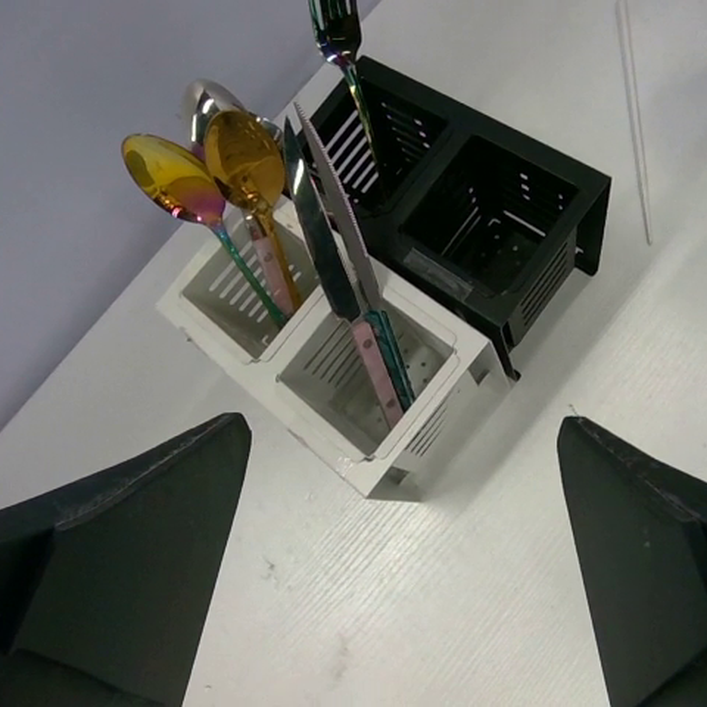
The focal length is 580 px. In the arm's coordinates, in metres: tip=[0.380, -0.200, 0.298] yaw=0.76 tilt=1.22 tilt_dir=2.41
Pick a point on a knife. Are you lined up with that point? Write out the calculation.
Knife: at (345, 224)
Going straight down, the gripper lands at: (493, 509)
Error right in the picture: about -0.059 m
Error up in the picture: about 0.133 m
Picture right, in the arm's axes = (cos(yaw), sin(yaw)) = (cos(0.76), sin(0.76)) = (0.725, 0.689)
Picture up, in the arm's axes = (-sin(yaw), cos(yaw)) = (-0.689, 0.725)
Move = error right * picture right + error up * picture up = -0.059 * (0.725, 0.689) + 0.133 * (-0.689, 0.725) = (-0.134, 0.056) m
Target = tip + move = (0.380, -0.200) + (-0.134, 0.056) = (0.246, -0.144) m
Length of the move = sqrt((-0.134)^2 + 0.056^2) = 0.145 m
Lined up (within 0.02 m)? 0.145 >= 0.02, so no
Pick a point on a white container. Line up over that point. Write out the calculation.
White container: at (398, 442)
Going straight down, the gripper lands at: (493, 509)
Error right in the picture: about -0.037 m
Error up in the picture: about 0.025 m
Picture right, in the arm's axes = (cos(yaw), sin(yaw)) = (cos(0.76), sin(0.76)) = (0.725, 0.689)
Picture up, in the arm's axes = (-sin(yaw), cos(yaw)) = (-0.689, 0.725)
Move = error right * picture right + error up * picture up = -0.037 * (0.725, 0.689) + 0.025 * (-0.689, 0.725) = (-0.044, -0.007) m
Target = tip + move = (0.380, -0.200) + (-0.044, -0.007) = (0.336, -0.207) m
Length of the move = sqrt((-0.044)^2 + (-0.007)^2) = 0.045 m
Lined up to begin with (within 0.02 m)? 0.045 >= 0.02, so no
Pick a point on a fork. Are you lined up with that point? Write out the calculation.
Fork: at (342, 44)
Going straight down, the gripper lands at: (493, 509)
Error right in the picture: about -0.071 m
Error up in the picture: about 0.269 m
Picture right, in the arm's axes = (cos(yaw), sin(yaw)) = (cos(0.76), sin(0.76)) = (0.725, 0.689)
Picture up, in the arm's axes = (-sin(yaw), cos(yaw)) = (-0.689, 0.725)
Move = error right * picture right + error up * picture up = -0.071 * (0.725, 0.689) + 0.269 * (-0.689, 0.725) = (-0.237, 0.146) m
Target = tip + move = (0.380, -0.200) + (-0.237, 0.146) = (0.143, -0.054) m
Length of the move = sqrt((-0.237)^2 + 0.146^2) = 0.278 m
Lined up (within 0.02 m)? 0.278 >= 0.02, so no
